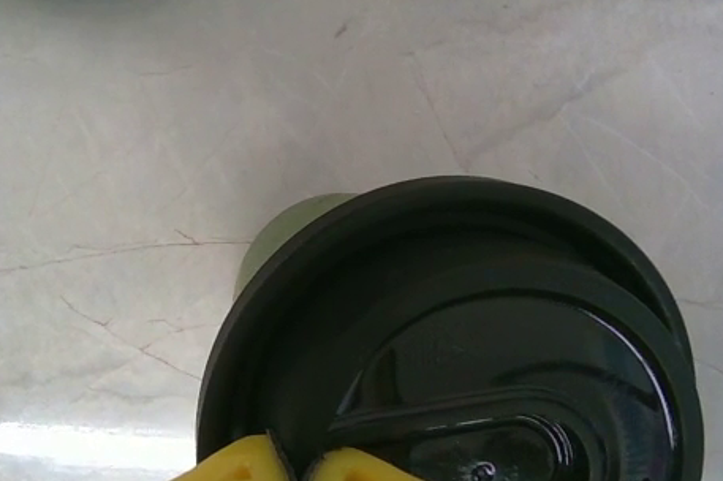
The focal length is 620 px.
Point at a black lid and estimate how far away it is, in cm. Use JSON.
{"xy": [462, 329], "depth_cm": 8.8}
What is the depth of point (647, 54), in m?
0.212
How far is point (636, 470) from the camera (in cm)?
9.7
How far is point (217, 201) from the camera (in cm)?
19.9
